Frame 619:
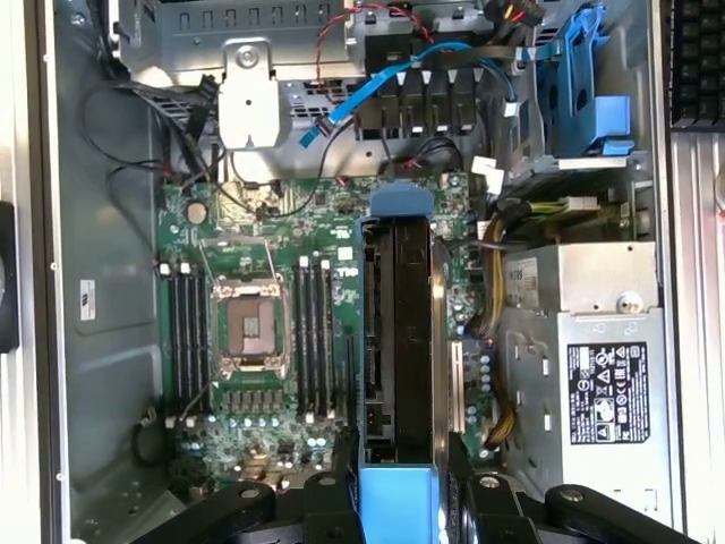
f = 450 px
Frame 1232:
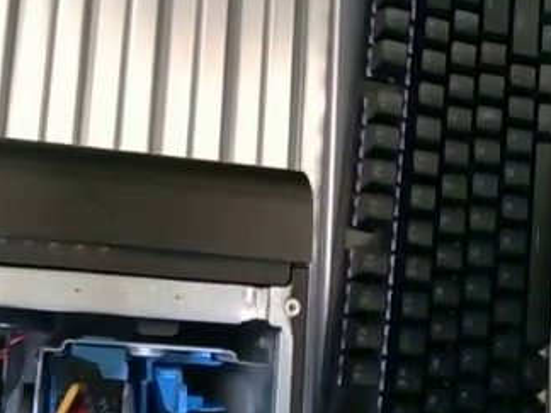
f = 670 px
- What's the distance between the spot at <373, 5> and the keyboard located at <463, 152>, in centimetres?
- approximately 9.8 cm
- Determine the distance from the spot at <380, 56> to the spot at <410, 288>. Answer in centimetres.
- approximately 12.6 cm
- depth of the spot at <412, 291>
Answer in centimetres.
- approximately 36.0 cm
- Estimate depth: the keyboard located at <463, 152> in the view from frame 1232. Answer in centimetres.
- approximately 38.6 cm
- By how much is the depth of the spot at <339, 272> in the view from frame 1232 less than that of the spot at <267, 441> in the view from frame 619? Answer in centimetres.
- 6.6 cm
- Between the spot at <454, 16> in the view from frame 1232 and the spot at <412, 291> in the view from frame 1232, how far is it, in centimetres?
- approximately 15.8 cm
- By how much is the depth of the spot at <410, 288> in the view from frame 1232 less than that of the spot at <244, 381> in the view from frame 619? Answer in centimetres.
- 7.4 cm
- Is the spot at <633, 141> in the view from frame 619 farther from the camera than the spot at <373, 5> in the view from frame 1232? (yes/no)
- no
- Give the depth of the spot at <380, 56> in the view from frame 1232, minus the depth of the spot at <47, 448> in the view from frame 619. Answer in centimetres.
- 9.1 cm
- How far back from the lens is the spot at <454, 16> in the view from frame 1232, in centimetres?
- approximately 40.0 cm
